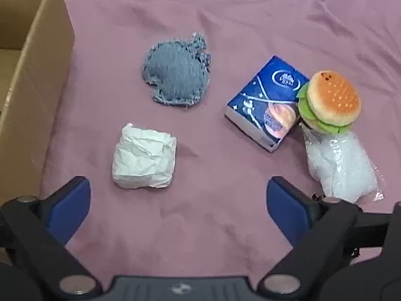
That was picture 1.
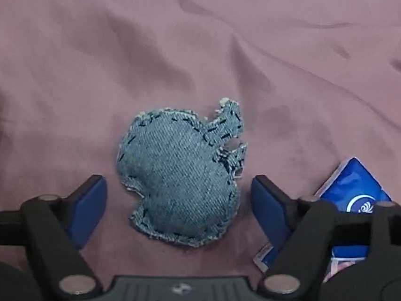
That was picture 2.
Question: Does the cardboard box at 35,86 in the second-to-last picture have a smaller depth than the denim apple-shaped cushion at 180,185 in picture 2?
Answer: no

